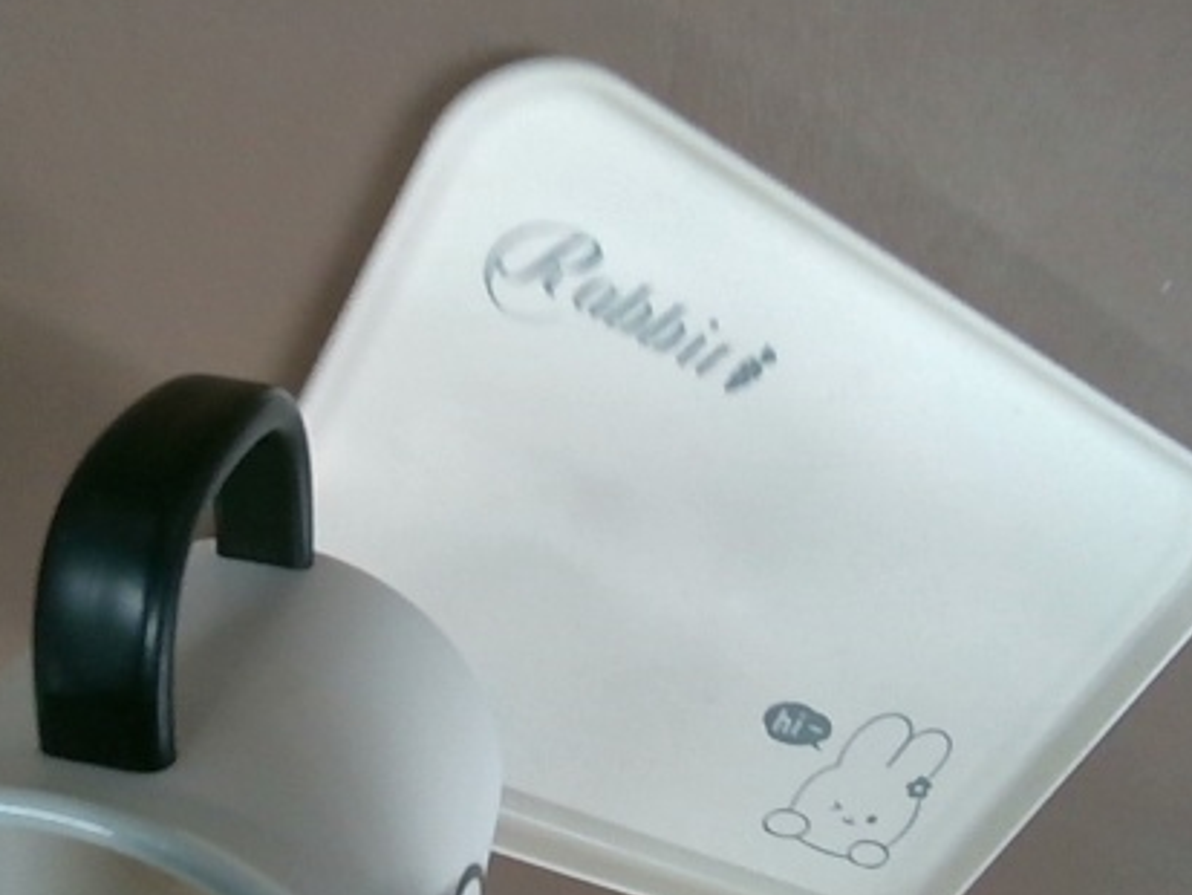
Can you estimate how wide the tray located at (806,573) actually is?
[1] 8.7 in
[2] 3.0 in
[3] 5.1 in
[1]

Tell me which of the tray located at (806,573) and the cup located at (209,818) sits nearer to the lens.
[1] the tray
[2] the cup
[2]

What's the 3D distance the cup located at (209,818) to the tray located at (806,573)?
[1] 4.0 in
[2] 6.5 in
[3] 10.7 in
[3]

